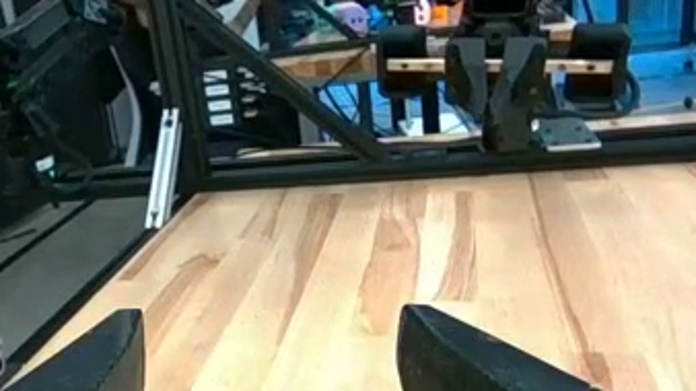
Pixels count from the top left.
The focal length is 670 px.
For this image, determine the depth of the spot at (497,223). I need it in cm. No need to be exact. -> Approximately 63 centimeters
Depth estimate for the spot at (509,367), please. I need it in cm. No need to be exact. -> Approximately 8 centimeters
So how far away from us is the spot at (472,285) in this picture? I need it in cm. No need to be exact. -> Approximately 52 centimeters
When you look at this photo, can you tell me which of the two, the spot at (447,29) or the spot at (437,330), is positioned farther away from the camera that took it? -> The spot at (447,29)
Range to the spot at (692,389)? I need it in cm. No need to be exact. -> Approximately 38 centimeters
